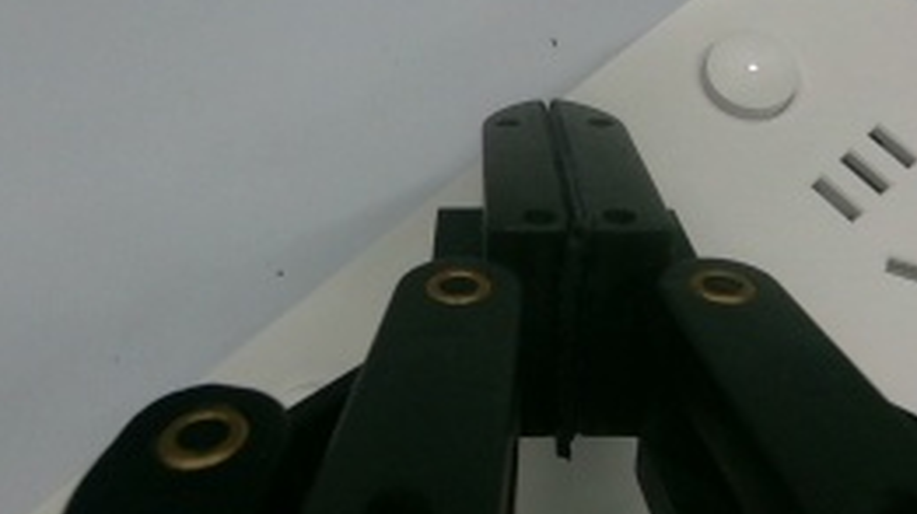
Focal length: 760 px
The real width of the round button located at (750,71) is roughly 1.4cm.
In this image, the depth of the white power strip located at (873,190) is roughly 10.9cm.
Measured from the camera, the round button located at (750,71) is 11.5cm away.
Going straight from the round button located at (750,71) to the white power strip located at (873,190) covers 2.5cm.
